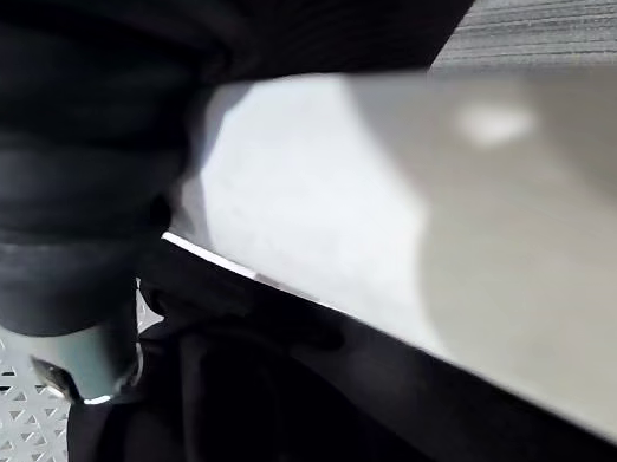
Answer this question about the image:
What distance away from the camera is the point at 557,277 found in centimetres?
4.6

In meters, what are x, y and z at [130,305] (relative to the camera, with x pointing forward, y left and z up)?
(0.064, 0.033, -0.014)

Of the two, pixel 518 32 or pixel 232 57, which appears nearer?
pixel 232 57

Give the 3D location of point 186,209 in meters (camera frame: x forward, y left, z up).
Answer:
(0.059, 0.021, 0.004)

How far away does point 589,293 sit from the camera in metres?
0.045

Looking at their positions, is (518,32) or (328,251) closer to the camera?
(328,251)

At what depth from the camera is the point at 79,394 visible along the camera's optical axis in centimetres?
7.6

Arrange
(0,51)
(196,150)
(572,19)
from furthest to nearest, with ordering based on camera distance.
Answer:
(572,19) → (196,150) → (0,51)

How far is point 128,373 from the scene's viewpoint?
8.3 cm

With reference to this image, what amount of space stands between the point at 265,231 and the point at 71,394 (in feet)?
0.204

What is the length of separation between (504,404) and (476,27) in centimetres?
67.4

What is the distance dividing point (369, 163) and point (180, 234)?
35 mm

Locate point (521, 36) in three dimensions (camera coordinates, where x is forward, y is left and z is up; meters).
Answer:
(0.566, -0.310, 0.286)

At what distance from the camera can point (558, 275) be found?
1.81 inches

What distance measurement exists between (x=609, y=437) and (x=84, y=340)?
3.07 inches

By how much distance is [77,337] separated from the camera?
0.203 feet

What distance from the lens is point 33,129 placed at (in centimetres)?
3.4

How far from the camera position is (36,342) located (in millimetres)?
59

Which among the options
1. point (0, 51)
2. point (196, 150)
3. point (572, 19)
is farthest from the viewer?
point (572, 19)

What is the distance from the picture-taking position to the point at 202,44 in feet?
0.132

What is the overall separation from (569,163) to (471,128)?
0.055 feet

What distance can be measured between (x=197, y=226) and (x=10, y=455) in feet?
0.657

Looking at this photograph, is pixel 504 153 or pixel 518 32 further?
pixel 518 32
